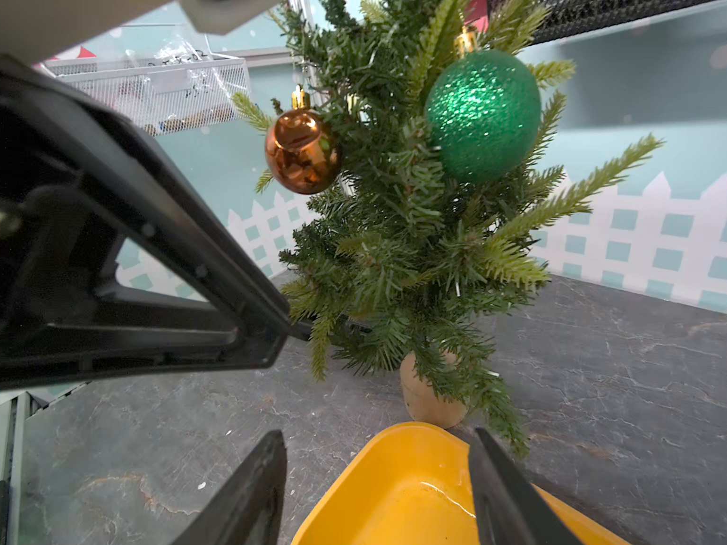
If the arm reached for the image centre instead of the glittery green ball, which way would it need to shift to reach the glittery green ball, left or right?
right

If you cut out the glittery green ball and the amber-copper bauble and pasted them in a row reversing their left-to-right order, which would be leftmost, the amber-copper bauble or the glittery green ball?
the glittery green ball

From the camera's view, which way, left or right, would the amber-copper bauble need to slide to meet the gripper?
right

